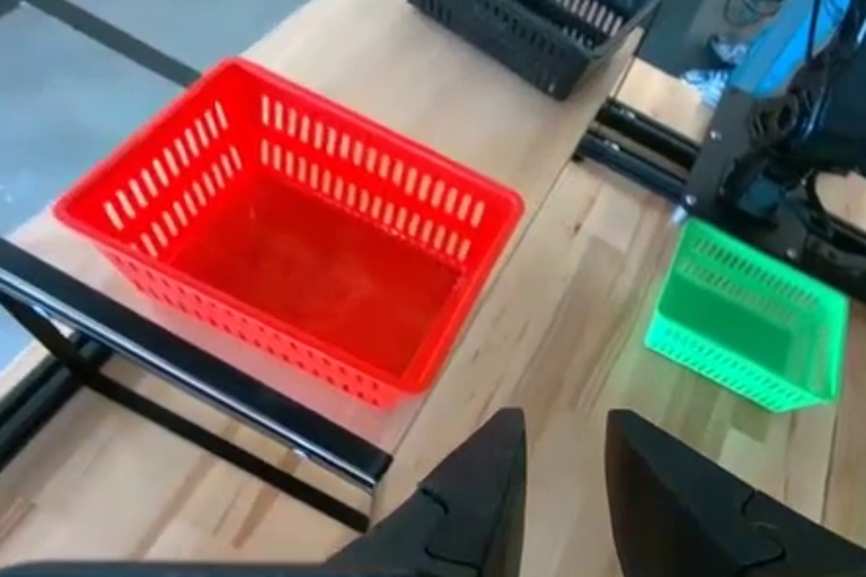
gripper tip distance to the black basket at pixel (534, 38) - 0.345 meters
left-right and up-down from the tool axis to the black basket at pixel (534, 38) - Left: 0.001 meters / up: 0.092 meters
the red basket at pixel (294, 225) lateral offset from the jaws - Left: 0.127 meters
